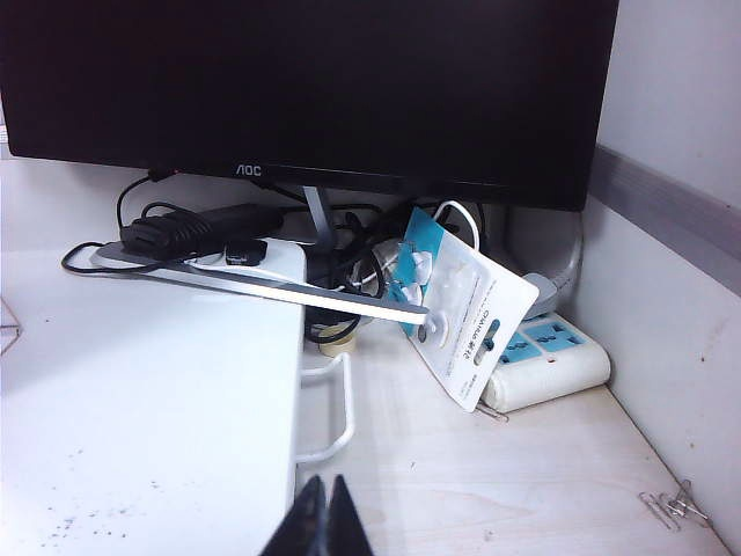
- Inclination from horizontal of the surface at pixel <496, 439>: 0°
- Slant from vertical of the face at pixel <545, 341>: 88°
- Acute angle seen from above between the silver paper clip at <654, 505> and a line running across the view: 73°
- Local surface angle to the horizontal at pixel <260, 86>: 89°
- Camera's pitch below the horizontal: 26°
